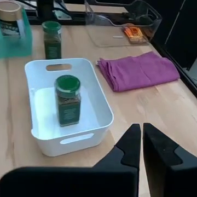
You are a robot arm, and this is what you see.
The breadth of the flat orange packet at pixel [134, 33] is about 5.2cm.
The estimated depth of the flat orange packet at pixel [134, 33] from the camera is 62.3cm.
